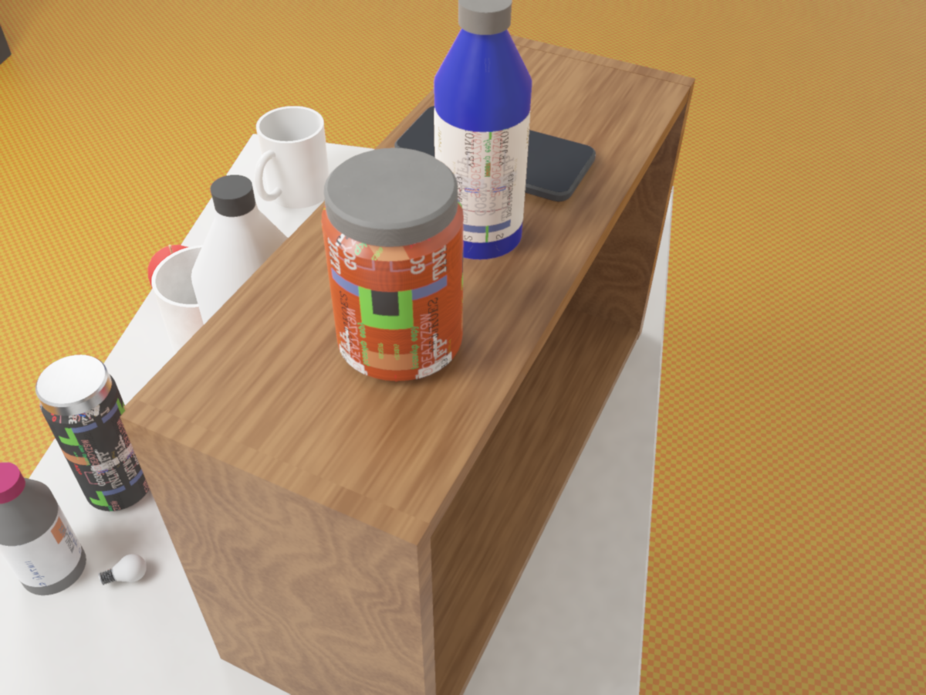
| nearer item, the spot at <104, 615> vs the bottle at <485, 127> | The bottle at <485, 127> |
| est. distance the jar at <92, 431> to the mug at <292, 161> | 0.464 m |
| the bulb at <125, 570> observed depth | 0.762 m |
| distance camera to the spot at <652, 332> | 0.992 m |
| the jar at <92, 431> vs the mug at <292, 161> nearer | The jar |
